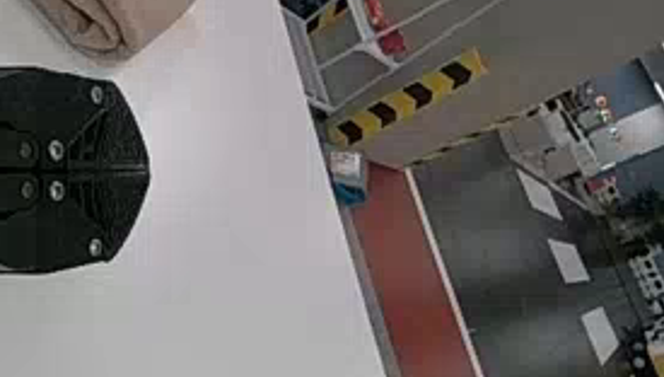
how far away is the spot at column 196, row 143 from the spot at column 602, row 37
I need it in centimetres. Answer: roughly 231.5 cm
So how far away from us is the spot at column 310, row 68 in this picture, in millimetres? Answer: The spot at column 310, row 68 sits about 2542 mm away.
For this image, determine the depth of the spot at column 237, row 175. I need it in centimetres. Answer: It's about 50.9 cm away.
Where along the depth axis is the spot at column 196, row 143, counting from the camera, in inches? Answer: Estimated at 18.9 in.
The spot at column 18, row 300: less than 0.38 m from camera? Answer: yes
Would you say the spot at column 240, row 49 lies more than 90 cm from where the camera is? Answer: no
